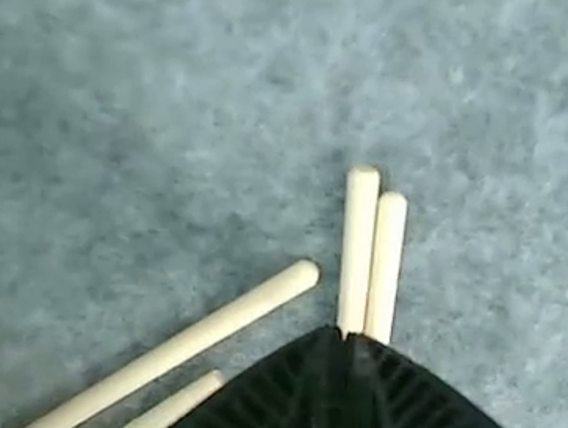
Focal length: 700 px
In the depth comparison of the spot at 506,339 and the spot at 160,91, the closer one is the spot at 160,91.
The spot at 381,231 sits 133 mm from the camera.
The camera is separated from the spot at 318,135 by 128 mm.
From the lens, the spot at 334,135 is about 128 mm away.
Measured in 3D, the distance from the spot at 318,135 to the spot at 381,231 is 22 mm.
